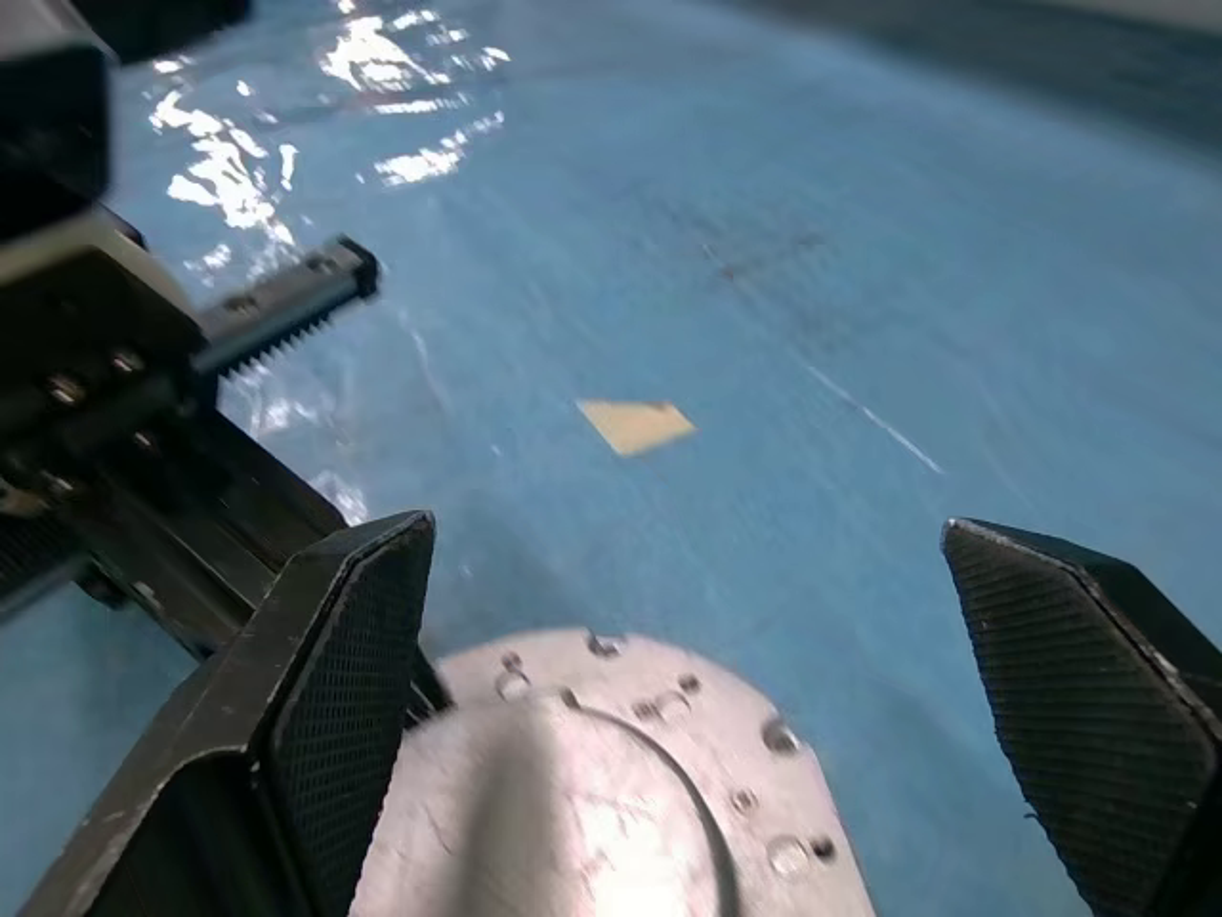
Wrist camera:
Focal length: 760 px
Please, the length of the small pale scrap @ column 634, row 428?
2.9 cm.
